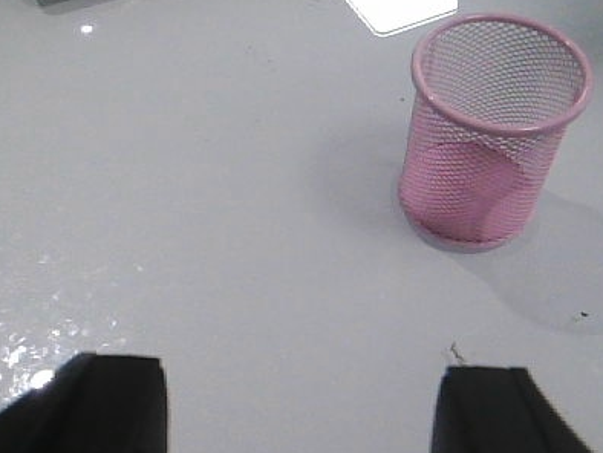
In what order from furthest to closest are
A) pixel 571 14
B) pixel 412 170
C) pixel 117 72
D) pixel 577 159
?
pixel 571 14, pixel 117 72, pixel 577 159, pixel 412 170

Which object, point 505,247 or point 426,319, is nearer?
point 426,319

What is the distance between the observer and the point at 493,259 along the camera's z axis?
427 mm

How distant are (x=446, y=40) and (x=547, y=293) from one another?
14.8 centimetres

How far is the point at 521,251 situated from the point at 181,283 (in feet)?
0.637

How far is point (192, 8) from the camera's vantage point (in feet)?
1.860

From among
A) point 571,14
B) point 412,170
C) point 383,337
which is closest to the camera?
point 383,337

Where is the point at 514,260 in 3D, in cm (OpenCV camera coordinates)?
(12.1, 2.0, 42.6)

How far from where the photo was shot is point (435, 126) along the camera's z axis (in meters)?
0.377

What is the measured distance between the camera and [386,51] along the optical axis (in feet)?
1.765

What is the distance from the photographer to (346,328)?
1.314 ft

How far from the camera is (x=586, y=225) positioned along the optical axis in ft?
1.449

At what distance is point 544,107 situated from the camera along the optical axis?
418 millimetres

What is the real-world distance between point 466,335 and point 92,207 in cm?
23.0

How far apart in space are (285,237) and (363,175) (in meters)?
0.068

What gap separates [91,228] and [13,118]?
0.368 ft

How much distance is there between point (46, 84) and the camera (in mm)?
516

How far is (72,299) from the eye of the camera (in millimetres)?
412

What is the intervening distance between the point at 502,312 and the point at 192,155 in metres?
0.213

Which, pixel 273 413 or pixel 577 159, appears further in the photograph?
pixel 577 159

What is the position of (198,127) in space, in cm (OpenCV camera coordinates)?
(-6.7, -6.4, 49.2)

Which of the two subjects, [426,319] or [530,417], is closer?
[530,417]

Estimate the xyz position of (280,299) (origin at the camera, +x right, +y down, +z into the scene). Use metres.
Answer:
(-0.011, 0.040, 0.411)
